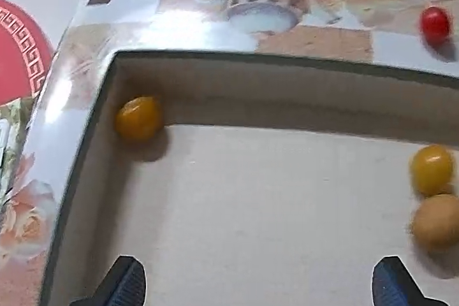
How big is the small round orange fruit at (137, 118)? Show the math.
Actual span ≈ 2.2 cm
Opposite edges: (134, 98), (142, 142)
Span in the image = √((142 - 134)² + (142 - 98)²) = 45 px
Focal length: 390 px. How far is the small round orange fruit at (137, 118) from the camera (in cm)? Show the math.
Distance = focal length × actual span / span in the image = 390 × 2.2 / 45 = 19.1 cm
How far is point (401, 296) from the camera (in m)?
0.09
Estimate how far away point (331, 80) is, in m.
0.18
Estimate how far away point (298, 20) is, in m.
0.22
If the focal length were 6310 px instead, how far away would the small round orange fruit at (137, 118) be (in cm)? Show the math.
Distance = focal length × actual span / span in the image = 6310 × 2.2 / 45 = 308.5 cm
